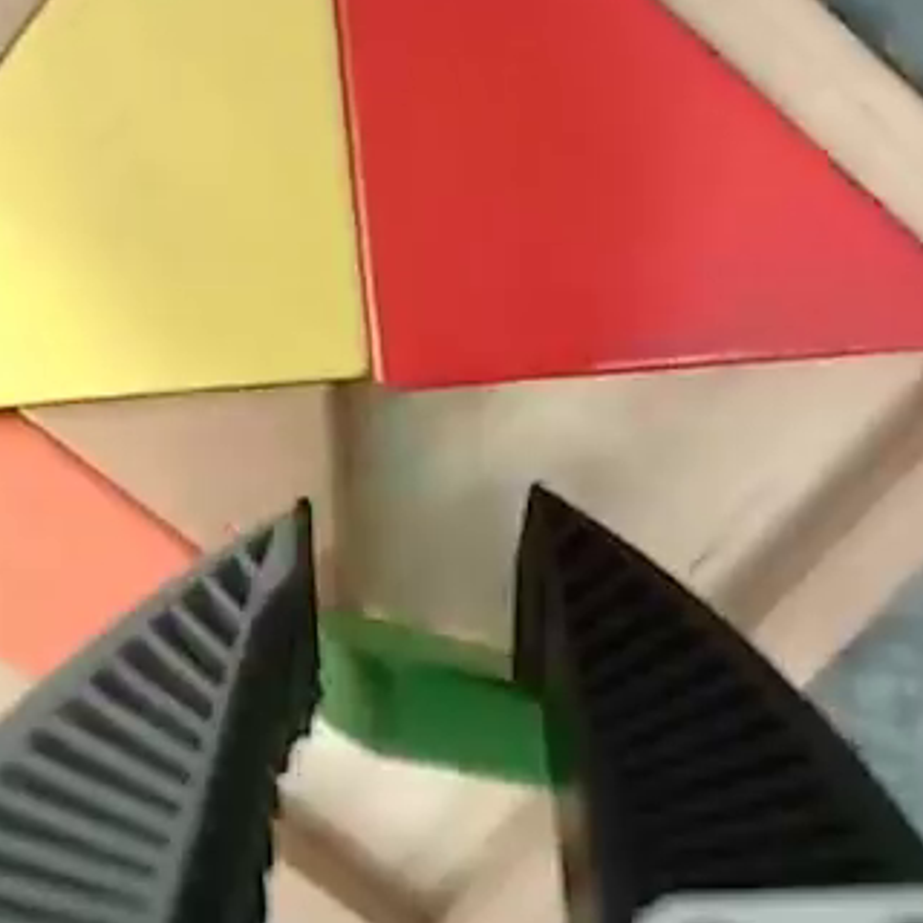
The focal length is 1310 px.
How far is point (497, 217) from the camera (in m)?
0.134
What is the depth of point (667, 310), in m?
0.137
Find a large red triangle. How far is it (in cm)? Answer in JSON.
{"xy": [584, 200], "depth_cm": 13.4}
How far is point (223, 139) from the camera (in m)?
0.130
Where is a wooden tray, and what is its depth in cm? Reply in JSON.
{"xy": [794, 488], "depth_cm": 15.0}
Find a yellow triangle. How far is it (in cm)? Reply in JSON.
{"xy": [128, 223], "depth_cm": 13.4}
